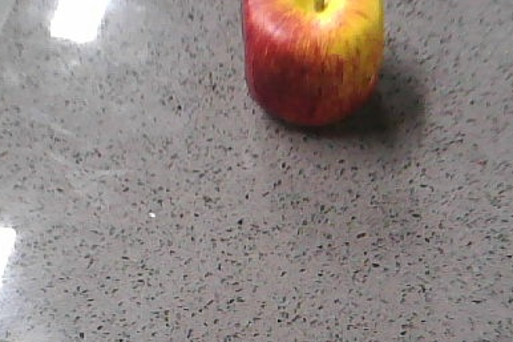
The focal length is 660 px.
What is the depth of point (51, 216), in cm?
30.5
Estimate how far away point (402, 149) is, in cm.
32.6
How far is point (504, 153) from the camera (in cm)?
32.6
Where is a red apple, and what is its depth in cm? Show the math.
Location: (311, 1)
Endpoints: (243, 36), (383, 36)
Size in the image = 383 - 243 = 140 px
Real size: about 6.0 cm
Distance from the camera = focal length * real size / size in the image = 660 * 6.0 / 140 = 28.3 cm
